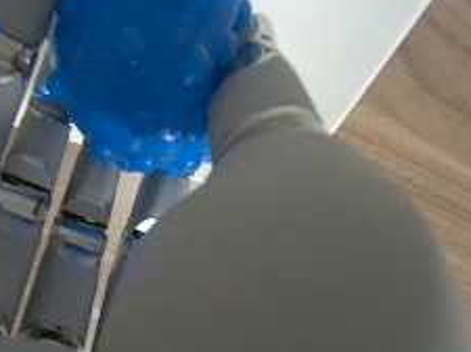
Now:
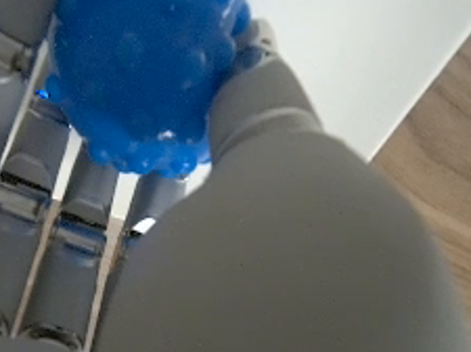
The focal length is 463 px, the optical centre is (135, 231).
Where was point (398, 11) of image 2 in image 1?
out of view
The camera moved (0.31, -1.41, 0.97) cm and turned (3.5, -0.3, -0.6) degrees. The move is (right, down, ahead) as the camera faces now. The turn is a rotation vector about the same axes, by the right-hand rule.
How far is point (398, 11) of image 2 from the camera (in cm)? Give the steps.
Same point in image 1: out of view, so can't triangulate
Depth ≈ 13.9 cm
